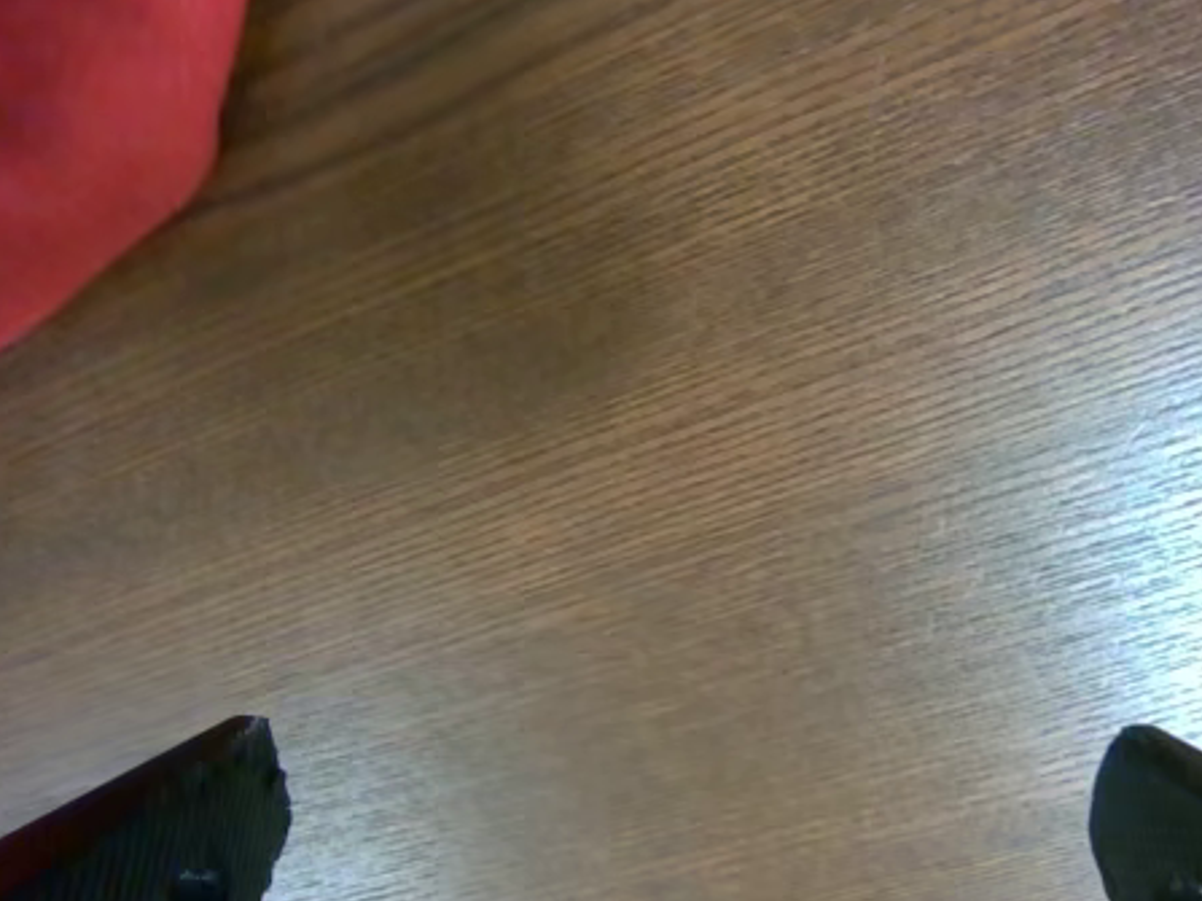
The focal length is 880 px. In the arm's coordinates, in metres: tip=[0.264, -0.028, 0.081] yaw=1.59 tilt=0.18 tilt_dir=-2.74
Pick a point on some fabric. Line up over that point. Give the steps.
Fabric: at (30, 73)
Spot straight below the gripper: (721, 500)
Gap right in the picture ≈ -0.127 m
Gap up in the picture ≈ 0.082 m
Picture right, in the arm's axes = (cos(yaw), sin(yaw)) = (cos(1.59), sin(1.59)) = (-0.019, 1.000)
Picture up, in the arm's axes = (-sin(yaw), cos(yaw)) = (-1.000, -0.019)
Move = gap right · picture right + gap up · picture up = -0.127 · (-0.019, 1.000) + 0.082 · (-1.000, -0.019) = (-0.080, -0.129) m
Target = tip + move = (0.264, -0.028) + (-0.080, -0.129) = (0.184, -0.157) m
Distance to move = √((-0.080)² + (-0.129)²) = 0.152 m
Lined up before moving (within 0.02 m)? 0.152 ≥ 0.02, so no
